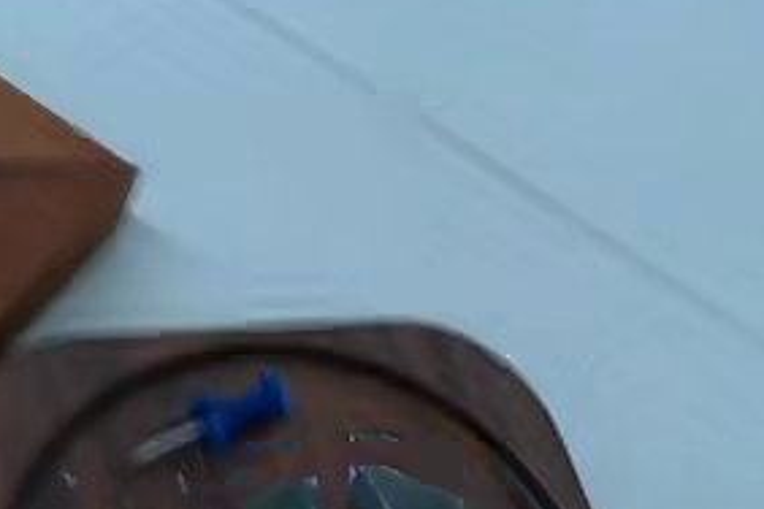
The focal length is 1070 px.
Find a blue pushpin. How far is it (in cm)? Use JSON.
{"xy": [220, 423], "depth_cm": 14.2}
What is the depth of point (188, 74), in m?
0.195
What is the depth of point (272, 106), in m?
0.200
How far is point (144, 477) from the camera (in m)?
0.136
